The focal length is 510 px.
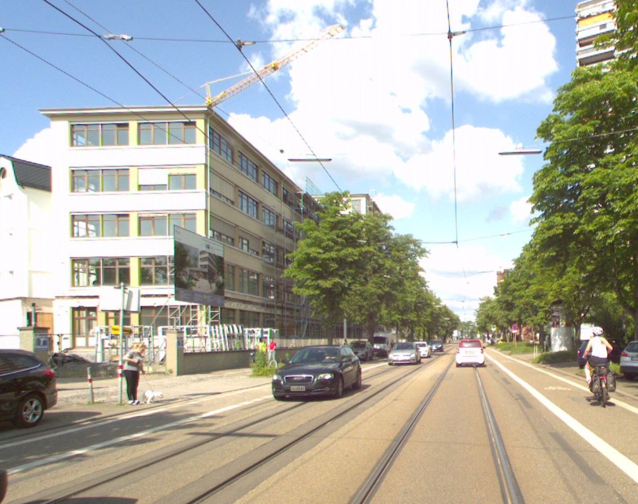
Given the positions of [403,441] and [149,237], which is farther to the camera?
[149,237]

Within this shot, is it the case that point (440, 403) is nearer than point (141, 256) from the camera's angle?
Yes

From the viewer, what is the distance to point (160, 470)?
657 centimetres

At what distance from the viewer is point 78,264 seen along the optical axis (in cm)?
5335

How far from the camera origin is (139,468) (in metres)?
6.80

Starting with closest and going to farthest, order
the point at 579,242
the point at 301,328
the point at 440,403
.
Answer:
1. the point at 440,403
2. the point at 579,242
3. the point at 301,328

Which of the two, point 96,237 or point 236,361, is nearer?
point 236,361

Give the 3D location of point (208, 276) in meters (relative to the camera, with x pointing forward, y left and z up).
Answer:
(29.60, 5.42, -1.42)

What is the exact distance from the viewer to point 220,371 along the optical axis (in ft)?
91.2

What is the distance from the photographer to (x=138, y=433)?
373 inches

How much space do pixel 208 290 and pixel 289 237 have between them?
36.8 meters

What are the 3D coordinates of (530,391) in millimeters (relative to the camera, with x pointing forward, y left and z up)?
(13387, -5971, -3834)

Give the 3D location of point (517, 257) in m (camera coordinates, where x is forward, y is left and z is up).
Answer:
(52.80, -21.26, -0.25)

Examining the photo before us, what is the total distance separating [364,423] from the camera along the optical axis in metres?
9.13

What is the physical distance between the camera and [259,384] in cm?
2092

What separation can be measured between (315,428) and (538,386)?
9031mm

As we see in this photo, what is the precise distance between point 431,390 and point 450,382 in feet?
10.3

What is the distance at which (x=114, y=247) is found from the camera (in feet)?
164

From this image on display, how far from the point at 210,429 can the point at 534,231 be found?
1641 cm

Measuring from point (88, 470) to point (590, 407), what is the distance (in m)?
9.22

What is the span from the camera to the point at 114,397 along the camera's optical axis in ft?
53.1

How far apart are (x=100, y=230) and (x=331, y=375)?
41.7 m

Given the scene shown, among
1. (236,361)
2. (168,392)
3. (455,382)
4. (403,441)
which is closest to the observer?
(403,441)
